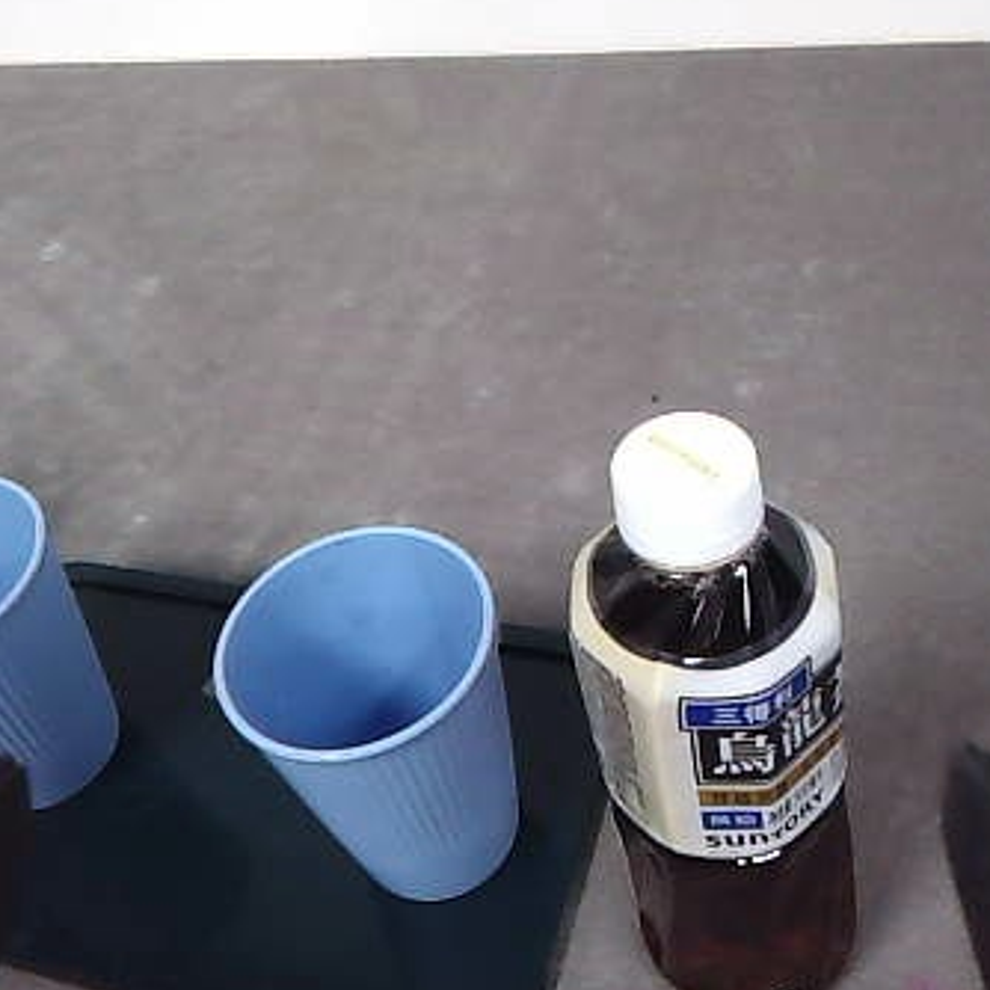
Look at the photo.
**Question:** Does shifting the gripper leftward increase its distance from the dark tea bottle? (Y/N)
**Answer:** Y

**Question:** If you use the tray located at (182, 884) as a reference, is the dark tea bottle on the left or the right in the photo?
**Answer:** right

**Question:** Compared to the dark tea bottle, which way vertically is the tray located at (182, 884) in the image, down or up?
**Answer:** down

